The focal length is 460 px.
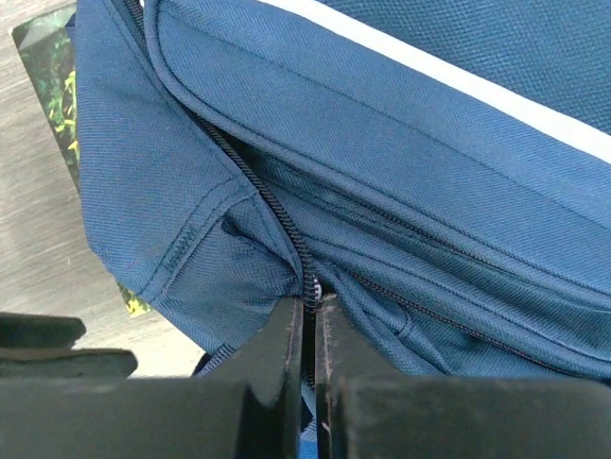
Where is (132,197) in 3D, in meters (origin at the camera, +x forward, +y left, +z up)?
(0.146, 0.055, 0.010)

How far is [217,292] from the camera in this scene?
0.143 meters

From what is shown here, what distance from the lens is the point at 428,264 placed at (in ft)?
0.496

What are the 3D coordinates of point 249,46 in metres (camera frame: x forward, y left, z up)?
(0.141, 0.017, 0.055)

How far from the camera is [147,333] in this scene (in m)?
0.357

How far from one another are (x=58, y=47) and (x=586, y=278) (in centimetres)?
34.3

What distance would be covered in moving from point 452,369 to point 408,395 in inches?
5.36

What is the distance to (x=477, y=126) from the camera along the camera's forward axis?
0.460 ft

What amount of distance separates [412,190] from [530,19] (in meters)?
0.066

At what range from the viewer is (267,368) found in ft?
0.271

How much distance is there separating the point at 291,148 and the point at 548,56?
3.41 inches

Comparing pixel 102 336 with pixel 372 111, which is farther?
pixel 102 336

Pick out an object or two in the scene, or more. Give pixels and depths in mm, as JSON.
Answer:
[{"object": "floppy student bag", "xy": [510, 112], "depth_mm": 140}]

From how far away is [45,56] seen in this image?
320mm

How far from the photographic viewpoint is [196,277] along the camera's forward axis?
0.468ft

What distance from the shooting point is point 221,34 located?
14.1 cm
